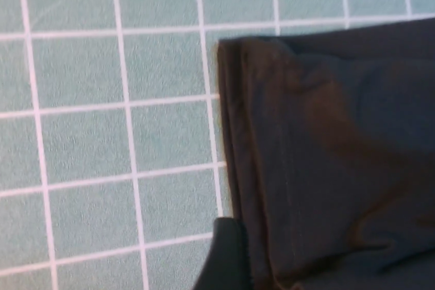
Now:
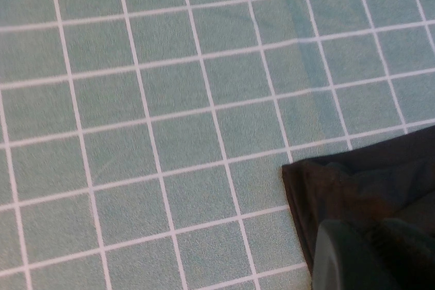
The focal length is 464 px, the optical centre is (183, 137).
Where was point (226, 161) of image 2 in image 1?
[202, 28]
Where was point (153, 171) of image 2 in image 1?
[112, 25]
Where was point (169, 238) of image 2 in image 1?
[122, 109]
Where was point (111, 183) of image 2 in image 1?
[55, 32]
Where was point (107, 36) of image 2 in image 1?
out of view
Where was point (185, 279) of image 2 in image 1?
[136, 159]
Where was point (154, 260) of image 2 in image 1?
[101, 133]
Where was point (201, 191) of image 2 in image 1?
[167, 59]
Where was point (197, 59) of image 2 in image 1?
out of view
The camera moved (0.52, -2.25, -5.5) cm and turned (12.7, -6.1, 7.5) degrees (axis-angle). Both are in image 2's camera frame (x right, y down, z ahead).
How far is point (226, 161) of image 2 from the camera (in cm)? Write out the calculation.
Same point in image 1: (202, 28)
Lens distortion: small
With the camera's turn undone = (202, 28) rotated by (-12.7, 6.1, -7.5) degrees = (243, 127)
Shift in y = 127 - 161 = -34 px
Pixels from centre = 127 - 137 = -10 px
Depth = (focal length * move down - pixels from centre * move ahead) / shift = (464 * (-2.25) - (-10) * (-5.5)) / (-34) = (-1044 - 55) / (-34) = -1099 / (-34) = 32.3 cm
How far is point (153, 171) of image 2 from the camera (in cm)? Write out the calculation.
Same point in image 1: (112, 25)
Lens distortion: small
With the camera's turn undone = (112, 25) rotated by (-12.7, 6.1, -7.5) degrees = (156, 137)
Shift in y = 137 - 171 = -34 px
Pixels from centre = 137 - 137 = 0 px
Depth = (focal length * move down - pixels from centre * move ahead) / shift = (464 * (-2.25) - 0 * (-5.5)) / (-34) = (-1044 - 0) / (-34) = -1044 / (-34) = 30.7 cm
